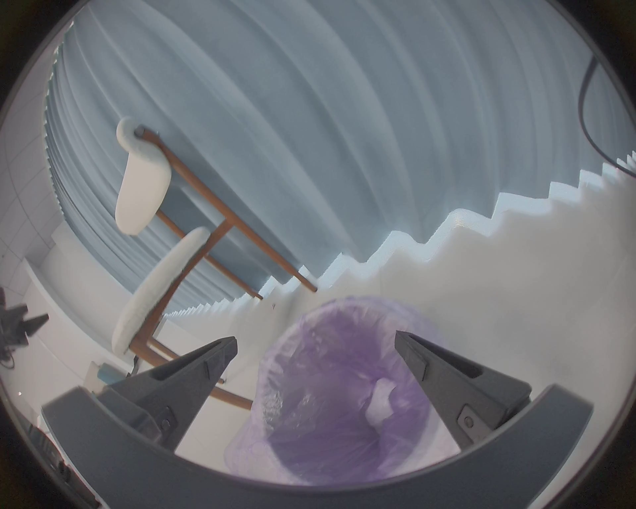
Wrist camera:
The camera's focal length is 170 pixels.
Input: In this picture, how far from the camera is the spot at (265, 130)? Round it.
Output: roughly 32cm
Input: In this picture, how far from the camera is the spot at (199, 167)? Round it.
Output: roughly 37cm
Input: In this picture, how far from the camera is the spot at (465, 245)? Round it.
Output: roughly 38cm
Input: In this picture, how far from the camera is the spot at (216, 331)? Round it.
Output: roughly 89cm
